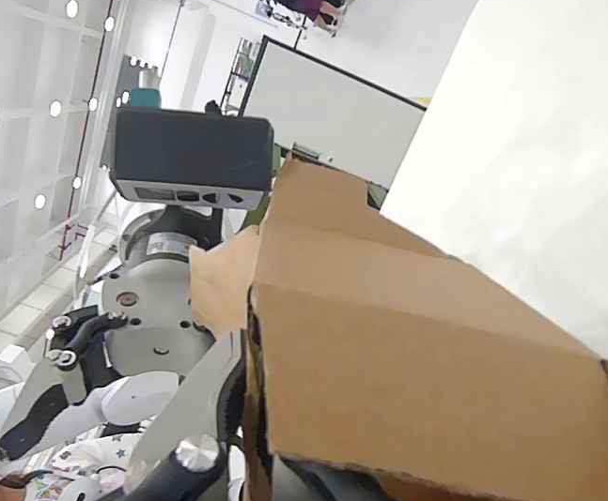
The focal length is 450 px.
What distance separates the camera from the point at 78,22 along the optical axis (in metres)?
5.813

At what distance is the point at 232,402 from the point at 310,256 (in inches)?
1.58

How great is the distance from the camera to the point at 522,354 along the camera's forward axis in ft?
0.282

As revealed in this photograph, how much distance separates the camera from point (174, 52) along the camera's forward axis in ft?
19.867

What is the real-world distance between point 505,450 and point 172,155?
0.152 meters

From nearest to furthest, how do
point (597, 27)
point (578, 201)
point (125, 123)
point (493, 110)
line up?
point (125, 123) → point (578, 201) → point (597, 27) → point (493, 110)

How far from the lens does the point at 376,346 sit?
83mm

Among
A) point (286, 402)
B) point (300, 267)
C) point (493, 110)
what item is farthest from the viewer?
point (493, 110)

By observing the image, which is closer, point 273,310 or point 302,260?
point 273,310

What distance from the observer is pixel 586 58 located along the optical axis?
13.51 inches

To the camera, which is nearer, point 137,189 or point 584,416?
point 584,416

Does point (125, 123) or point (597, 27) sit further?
point (597, 27)

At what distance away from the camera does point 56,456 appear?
33.65 inches

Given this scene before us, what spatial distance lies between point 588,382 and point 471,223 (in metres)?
0.347

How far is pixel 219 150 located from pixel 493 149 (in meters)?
0.317

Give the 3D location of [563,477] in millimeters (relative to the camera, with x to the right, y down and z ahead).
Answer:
(43, 36, 69)

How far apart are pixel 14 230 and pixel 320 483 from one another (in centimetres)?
694.7

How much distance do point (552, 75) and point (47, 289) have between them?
6.879 m

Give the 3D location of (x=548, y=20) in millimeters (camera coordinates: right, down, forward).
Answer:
(204, -194, 405)

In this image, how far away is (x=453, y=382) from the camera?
0.079 metres

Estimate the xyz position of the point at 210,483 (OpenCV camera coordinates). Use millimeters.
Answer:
(-16, 41, 73)

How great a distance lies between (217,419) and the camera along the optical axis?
8.8 centimetres

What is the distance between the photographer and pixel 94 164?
265.07 inches
